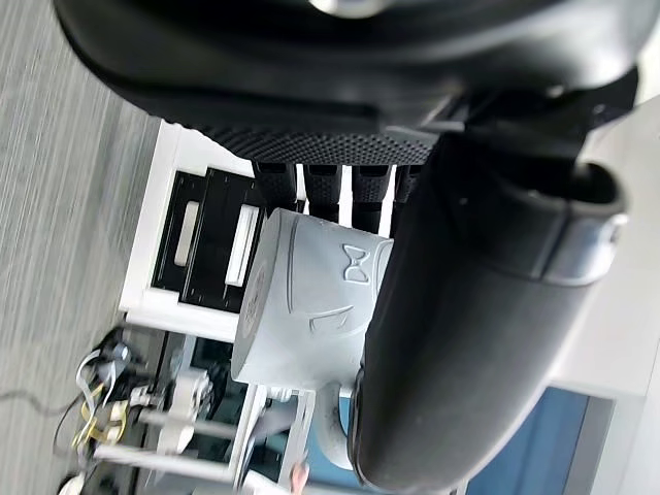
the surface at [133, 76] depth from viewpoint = 5 centimetres
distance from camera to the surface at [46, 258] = 97 centimetres
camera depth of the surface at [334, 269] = 11 centimetres
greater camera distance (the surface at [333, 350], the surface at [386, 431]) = The surface at [333, 350]
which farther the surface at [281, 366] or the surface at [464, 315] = The surface at [281, 366]
